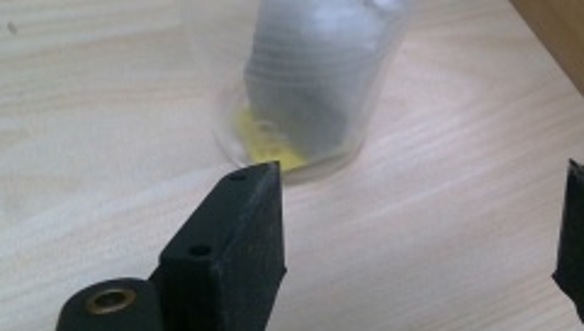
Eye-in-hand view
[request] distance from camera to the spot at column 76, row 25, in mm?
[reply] 197 millimeters
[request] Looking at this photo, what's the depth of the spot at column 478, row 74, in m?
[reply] 0.190 meters
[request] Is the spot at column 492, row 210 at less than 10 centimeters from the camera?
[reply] no
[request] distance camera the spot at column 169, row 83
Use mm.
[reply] 183 millimeters
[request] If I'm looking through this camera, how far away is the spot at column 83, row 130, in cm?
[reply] 17.3 centimeters
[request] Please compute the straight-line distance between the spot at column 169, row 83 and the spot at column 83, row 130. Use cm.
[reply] 3.0 centimeters
